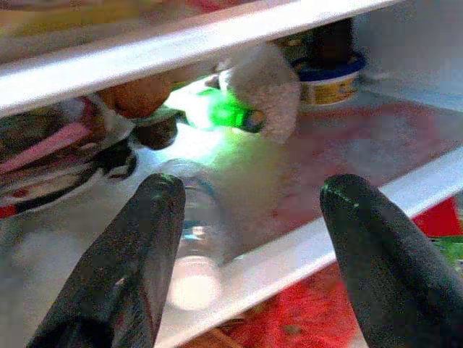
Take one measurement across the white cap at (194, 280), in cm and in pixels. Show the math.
Real size ≈ 3.2 cm
Opposite edges: (194, 256), (194, 309)
Apparent size = 309 - 256 = 53 px
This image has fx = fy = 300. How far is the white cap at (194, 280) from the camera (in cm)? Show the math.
Distance = focal length · real size / apparent size = 300 · 3.2 / 53 = 18.1 cm
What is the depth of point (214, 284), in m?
0.18
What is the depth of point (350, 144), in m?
0.33
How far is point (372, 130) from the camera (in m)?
0.35
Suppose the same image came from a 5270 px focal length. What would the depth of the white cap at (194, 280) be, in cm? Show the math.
Distance = focal length · real size / apparent size = 5270 · 3.2 / 53 = 318.2 cm
